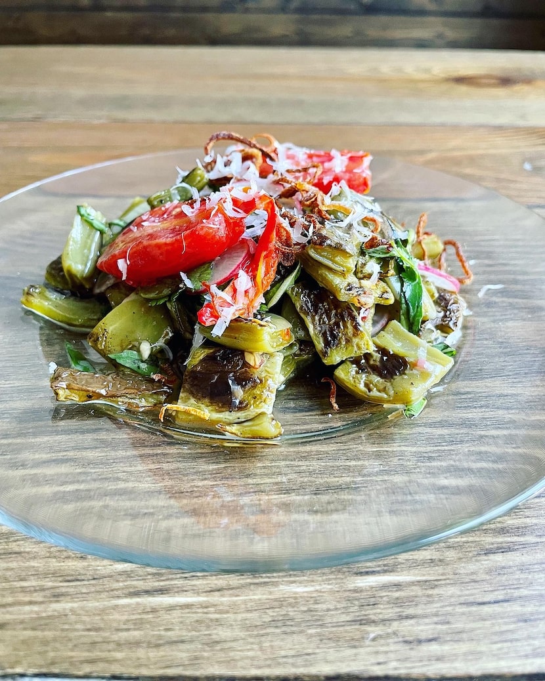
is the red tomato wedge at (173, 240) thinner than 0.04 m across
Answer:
Yep.
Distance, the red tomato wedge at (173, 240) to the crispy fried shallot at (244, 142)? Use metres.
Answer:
0.066 m.
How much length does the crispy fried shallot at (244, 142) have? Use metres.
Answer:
0.028 m.
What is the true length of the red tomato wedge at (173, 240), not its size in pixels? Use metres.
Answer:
0.058 m.
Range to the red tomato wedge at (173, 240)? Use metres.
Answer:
0.364 m.
